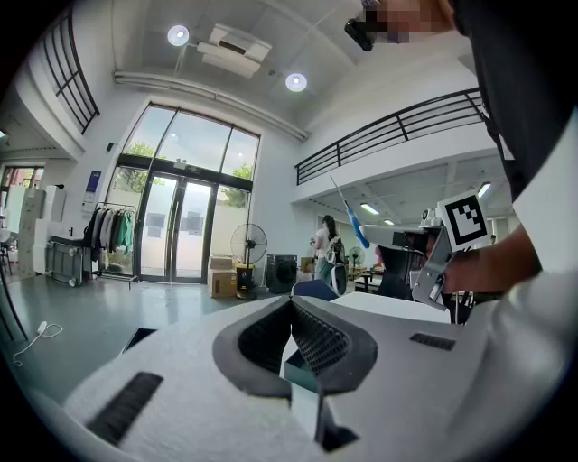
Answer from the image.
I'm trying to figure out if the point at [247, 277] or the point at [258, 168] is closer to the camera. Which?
point at [247, 277]
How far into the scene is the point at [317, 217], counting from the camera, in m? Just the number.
4.99
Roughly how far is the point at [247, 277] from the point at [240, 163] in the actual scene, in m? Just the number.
3.11
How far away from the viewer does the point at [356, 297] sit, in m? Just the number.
0.79
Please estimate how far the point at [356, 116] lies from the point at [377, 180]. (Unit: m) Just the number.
1.82
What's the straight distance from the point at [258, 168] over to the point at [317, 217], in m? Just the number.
2.68
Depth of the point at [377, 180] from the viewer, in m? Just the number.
2.83
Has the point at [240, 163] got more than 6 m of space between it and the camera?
No
